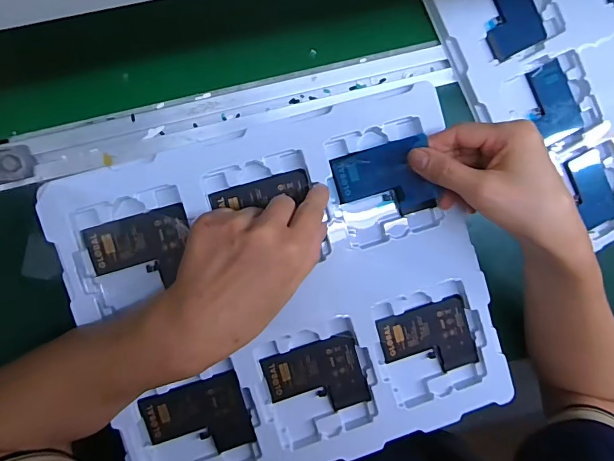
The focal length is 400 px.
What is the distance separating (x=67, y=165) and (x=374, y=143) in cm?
27.7

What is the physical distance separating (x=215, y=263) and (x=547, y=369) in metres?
0.349

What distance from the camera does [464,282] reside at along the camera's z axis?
1.108 feet

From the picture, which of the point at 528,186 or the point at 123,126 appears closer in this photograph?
the point at 528,186

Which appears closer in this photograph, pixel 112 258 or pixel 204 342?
pixel 204 342

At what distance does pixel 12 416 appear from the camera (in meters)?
0.278

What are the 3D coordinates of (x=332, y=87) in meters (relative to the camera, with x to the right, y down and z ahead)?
(0.025, -0.141, 0.394)

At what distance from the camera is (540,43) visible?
403 millimetres

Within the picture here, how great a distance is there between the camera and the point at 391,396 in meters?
0.332

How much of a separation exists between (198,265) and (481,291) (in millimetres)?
236

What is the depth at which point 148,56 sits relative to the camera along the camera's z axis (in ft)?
1.600

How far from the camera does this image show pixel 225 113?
0.384 meters

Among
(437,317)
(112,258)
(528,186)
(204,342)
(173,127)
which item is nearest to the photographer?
(204,342)

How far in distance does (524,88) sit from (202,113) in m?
0.325

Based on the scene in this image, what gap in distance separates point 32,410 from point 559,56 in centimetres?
55.0

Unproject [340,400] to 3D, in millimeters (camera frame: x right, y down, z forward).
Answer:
(28, 143, 336)

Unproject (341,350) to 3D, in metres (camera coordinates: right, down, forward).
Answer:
(0.029, 0.100, 0.333)

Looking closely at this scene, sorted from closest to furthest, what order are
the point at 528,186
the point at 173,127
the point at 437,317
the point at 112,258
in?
the point at 528,186 < the point at 112,258 < the point at 437,317 < the point at 173,127

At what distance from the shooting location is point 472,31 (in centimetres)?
39.3

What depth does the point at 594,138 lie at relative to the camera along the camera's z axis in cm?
40.3

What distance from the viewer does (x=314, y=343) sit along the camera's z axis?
1.082 ft

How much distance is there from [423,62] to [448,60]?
0.025 m

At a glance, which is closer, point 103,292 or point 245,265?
point 245,265
